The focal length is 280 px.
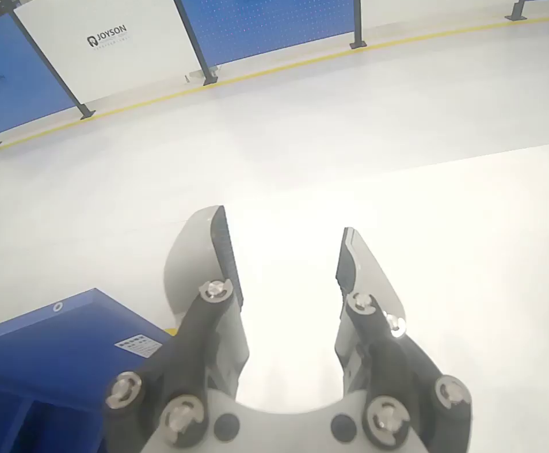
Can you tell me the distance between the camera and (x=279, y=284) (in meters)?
0.369

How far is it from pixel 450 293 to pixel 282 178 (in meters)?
1.442

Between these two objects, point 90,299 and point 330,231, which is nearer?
point 90,299

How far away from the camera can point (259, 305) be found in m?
0.356

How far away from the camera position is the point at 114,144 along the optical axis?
2578 mm

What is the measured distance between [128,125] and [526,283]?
10.573 ft

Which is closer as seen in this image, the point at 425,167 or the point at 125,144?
the point at 425,167

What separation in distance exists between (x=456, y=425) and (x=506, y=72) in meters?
2.647

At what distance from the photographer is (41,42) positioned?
262.8cm

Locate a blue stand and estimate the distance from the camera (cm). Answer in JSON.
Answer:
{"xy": [45, 347], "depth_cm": 37.0}

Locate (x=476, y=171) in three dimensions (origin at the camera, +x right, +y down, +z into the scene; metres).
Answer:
(0.318, -0.087, 0.415)

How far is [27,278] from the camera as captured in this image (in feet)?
5.324

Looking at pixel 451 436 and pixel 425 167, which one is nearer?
pixel 451 436

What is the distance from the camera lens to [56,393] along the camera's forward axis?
46.5 centimetres

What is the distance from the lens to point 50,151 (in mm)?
2857

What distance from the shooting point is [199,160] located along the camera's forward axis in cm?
203.7

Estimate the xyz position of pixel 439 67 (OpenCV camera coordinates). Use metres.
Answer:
(1.289, -1.243, 2.073)

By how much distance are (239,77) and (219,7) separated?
0.611 metres
